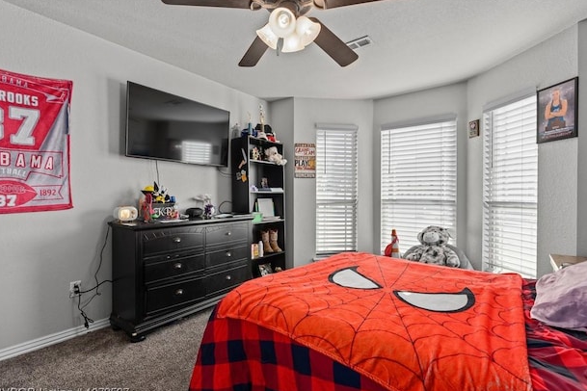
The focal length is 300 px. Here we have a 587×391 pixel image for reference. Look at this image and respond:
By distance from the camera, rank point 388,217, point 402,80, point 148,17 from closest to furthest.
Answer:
point 148,17
point 402,80
point 388,217

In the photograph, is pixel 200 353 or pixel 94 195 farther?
pixel 94 195

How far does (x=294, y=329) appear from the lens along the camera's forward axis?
1.22 metres

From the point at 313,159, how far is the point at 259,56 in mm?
2271

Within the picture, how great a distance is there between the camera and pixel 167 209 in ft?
9.08

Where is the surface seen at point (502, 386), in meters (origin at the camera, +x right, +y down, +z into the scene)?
(0.60, 0.55, 0.85)

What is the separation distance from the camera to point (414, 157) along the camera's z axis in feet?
12.9

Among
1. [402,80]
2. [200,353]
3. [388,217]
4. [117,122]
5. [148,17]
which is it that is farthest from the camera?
[388,217]

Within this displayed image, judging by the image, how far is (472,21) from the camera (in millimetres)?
2320

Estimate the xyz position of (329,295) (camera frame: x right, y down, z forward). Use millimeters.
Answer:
(179, 504, 1493)

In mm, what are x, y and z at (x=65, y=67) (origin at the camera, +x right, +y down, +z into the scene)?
(-1837, -1025, 2359)

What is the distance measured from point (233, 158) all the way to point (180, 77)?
1067mm

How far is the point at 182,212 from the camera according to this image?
3162 mm

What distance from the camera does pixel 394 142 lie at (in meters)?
4.10

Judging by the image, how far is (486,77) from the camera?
326 centimetres

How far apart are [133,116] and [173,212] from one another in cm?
93

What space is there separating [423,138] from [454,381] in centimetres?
347

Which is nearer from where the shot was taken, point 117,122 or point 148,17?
point 148,17

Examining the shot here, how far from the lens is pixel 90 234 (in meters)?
2.49

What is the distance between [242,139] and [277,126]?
31.6 inches

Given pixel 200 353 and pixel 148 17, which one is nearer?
pixel 200 353

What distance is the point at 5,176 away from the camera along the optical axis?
2048mm

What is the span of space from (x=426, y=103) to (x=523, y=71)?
111 centimetres
